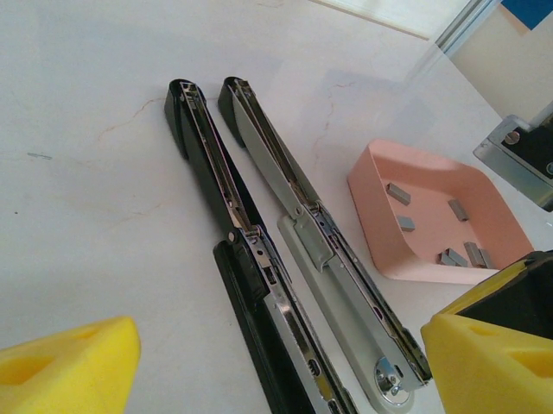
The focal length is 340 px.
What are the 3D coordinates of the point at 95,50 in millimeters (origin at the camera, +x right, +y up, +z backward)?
(-153, 132, -284)

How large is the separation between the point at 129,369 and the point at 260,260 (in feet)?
0.392

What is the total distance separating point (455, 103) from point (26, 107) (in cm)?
63.1

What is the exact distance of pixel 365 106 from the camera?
0.443m

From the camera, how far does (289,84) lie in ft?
1.281

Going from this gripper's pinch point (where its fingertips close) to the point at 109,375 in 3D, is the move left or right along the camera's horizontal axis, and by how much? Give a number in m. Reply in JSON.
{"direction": "left", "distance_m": 0.041}

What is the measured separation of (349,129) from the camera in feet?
1.283

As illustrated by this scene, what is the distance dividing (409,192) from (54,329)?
33.3 cm

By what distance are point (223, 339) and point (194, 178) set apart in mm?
118

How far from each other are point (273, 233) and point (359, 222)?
91 millimetres

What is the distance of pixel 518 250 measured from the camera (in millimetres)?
342

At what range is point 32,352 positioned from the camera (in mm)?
72

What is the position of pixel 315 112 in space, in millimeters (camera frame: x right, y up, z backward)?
(43, 105, -381)

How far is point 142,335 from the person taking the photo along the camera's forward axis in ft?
0.587

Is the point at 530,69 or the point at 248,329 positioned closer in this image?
the point at 248,329

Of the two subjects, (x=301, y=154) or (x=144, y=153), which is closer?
(x=144, y=153)

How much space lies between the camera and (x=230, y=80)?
29.7 centimetres

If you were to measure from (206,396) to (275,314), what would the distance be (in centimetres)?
5.5

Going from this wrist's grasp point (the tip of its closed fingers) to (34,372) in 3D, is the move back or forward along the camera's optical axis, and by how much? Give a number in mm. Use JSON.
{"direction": "back", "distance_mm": 22}

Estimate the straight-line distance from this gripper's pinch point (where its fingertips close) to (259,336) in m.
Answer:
0.108

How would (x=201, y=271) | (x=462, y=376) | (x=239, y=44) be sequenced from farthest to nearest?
(x=239, y=44), (x=201, y=271), (x=462, y=376)

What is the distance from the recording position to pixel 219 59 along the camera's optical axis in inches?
14.01

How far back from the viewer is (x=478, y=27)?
0.761m

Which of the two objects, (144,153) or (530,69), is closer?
(144,153)

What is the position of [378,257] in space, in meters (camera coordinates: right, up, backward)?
(0.083, -0.042, -0.279)

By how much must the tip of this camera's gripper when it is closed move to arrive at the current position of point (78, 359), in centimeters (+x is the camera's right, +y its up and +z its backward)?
(-4.2, 0.4, 2.5)

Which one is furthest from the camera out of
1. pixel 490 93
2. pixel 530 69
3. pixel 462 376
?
pixel 490 93
